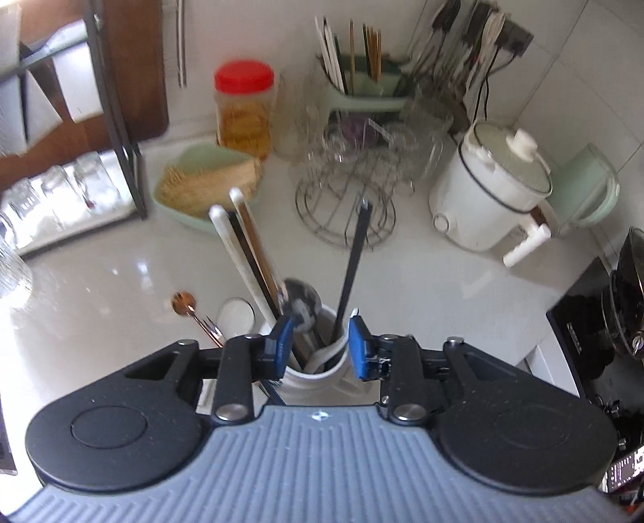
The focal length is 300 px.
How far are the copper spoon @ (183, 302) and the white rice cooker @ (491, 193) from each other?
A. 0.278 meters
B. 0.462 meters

B

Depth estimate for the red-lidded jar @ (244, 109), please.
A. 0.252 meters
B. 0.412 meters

B

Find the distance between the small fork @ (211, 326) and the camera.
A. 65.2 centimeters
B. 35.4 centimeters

B

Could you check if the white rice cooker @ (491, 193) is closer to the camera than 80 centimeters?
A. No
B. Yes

B

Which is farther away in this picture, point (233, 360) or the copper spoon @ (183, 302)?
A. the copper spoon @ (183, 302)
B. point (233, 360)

A

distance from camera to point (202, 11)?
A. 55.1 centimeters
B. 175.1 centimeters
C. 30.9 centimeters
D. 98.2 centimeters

C

